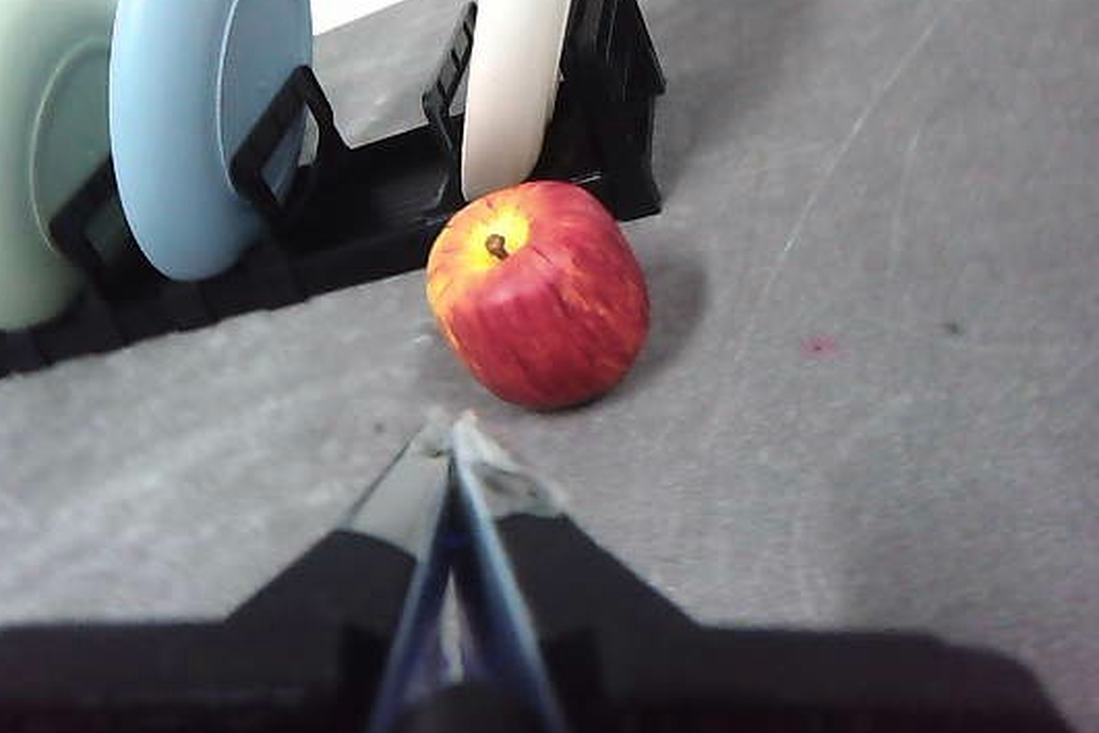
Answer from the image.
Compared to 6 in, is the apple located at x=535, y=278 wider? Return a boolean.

False

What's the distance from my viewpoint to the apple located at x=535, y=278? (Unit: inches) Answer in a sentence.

The apple located at x=535, y=278 lies at roughly 11.1 in from the camera.

